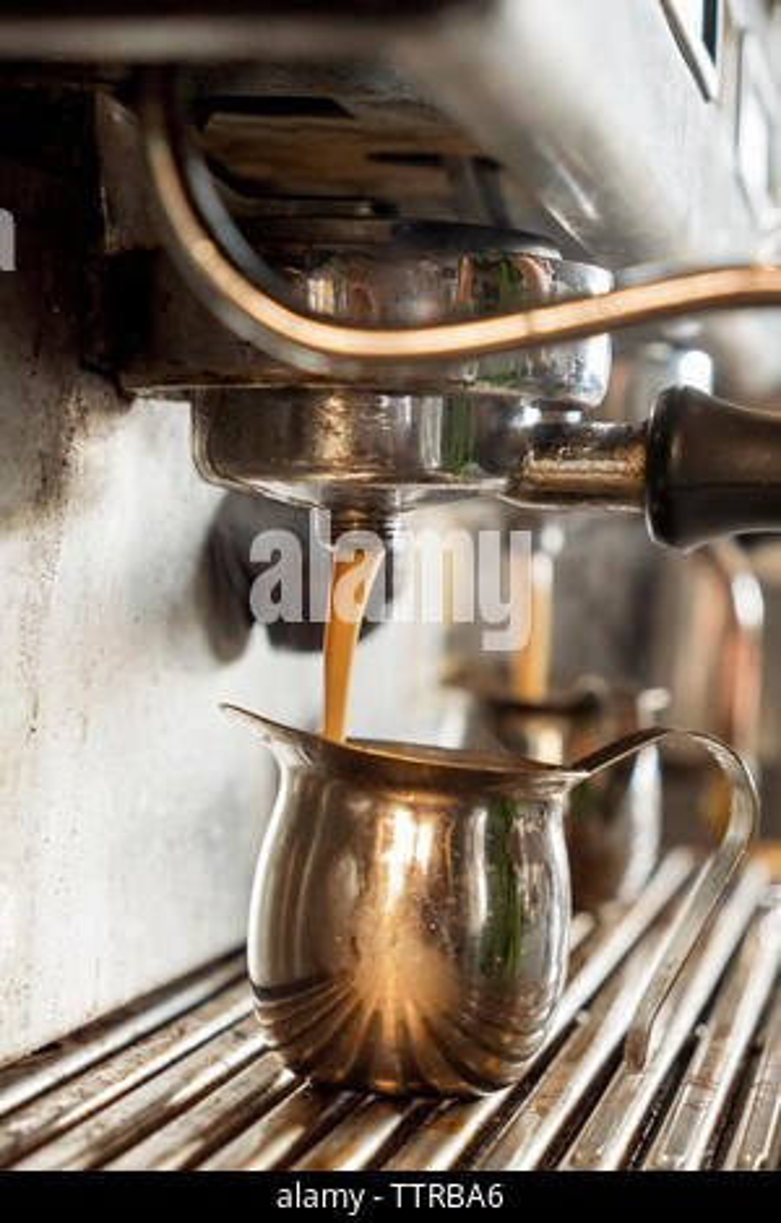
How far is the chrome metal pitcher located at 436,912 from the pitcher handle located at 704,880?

2.7 in

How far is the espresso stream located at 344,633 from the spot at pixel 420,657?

8.4 in

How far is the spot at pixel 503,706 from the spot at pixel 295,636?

4.2 in

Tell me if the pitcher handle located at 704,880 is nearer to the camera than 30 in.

Yes

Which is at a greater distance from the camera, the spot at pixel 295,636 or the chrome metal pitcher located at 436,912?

The spot at pixel 295,636

